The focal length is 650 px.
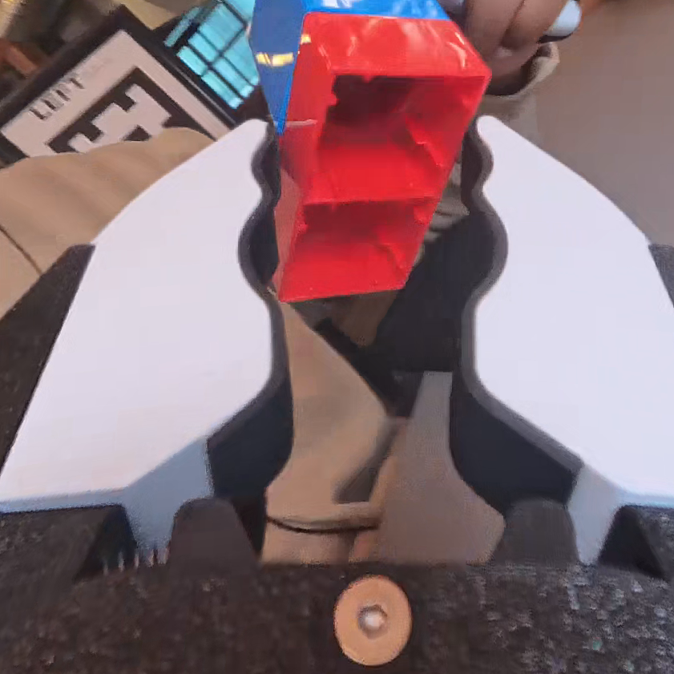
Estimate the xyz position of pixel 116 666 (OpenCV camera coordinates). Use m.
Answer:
(-0.016, 0.022, 0.056)

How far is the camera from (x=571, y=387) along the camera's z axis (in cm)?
7.5

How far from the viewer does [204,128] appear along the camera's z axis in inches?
32.76

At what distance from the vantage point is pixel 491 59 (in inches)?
9.47

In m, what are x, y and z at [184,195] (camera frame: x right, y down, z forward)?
(-0.024, -0.023, 0.102)

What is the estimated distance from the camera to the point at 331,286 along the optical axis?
0.150m

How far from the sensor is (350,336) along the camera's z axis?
1.724 ft

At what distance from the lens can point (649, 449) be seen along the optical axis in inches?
2.74

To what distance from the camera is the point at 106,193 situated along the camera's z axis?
408 mm

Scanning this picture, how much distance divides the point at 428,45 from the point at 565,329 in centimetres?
6.4

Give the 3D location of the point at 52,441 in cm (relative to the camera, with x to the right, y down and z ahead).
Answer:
(-2.9, 0.9, 7.4)

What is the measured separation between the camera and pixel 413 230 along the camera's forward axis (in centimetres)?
14.2

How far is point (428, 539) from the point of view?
309 millimetres
